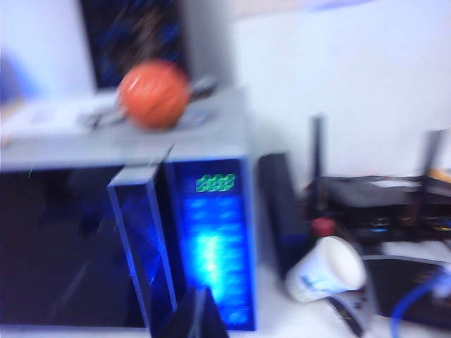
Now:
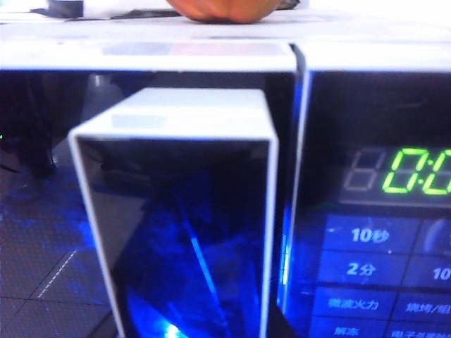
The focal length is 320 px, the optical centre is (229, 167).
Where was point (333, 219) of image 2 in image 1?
[184, 200]
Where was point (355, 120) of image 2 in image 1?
[181, 172]
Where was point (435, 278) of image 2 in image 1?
[222, 218]
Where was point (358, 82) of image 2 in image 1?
[179, 162]
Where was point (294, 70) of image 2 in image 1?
[162, 162]
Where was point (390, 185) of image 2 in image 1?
[197, 189]
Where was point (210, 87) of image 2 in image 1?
[140, 166]
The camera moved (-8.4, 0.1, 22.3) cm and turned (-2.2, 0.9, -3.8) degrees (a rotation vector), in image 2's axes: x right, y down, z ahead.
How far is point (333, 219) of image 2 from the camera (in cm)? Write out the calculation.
Same point in image 1: (184, 200)
Lens distortion: small
With the camera's turn undone = (184, 200) rotated by (2.2, -0.9, 3.8) degrees = (177, 184)
Shift in x = 177 - 333 = -156 px
Pixels from centre = 177 - 229 = -52 px
Depth = (focal length * move right - pixels from centre * move ahead) / shift = (320 * (-8.4) - (-52) * 22.3) / (-156) = (-2688 - (-1159.6)) / (-156) = -1528.4 / (-156) = 9.8 cm
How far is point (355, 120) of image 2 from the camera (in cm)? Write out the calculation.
Same point in image 1: (181, 172)
Lens distortion: small
With the camera's turn undone = (181, 172) rotated by (2.2, -0.9, 3.8) degrees = (176, 156)
Shift in x = 176 - 355 = -179 px
Pixels from centre = 176 - 229 = -53 px
Depth = (focal length * move right - pixels from centre * move ahead) / shift = (320 * (-8.4) - (-53) * 22.3) / (-179) = (-2688 - (-1181.9)) / (-179) = -1506.1 / (-179) = 8.4 cm
